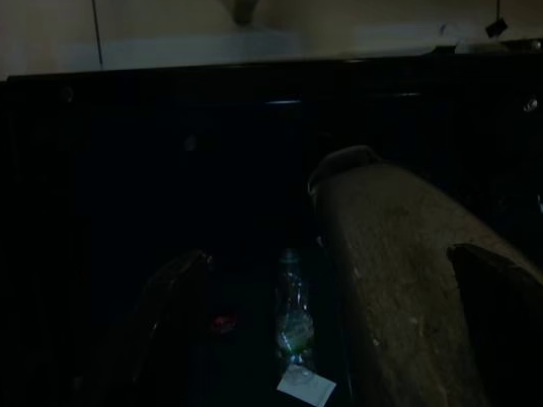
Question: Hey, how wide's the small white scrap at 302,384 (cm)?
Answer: ~4.1 cm

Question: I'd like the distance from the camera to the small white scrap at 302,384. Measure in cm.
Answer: ~53.3 cm

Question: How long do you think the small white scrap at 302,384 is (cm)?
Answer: ~6.5 cm

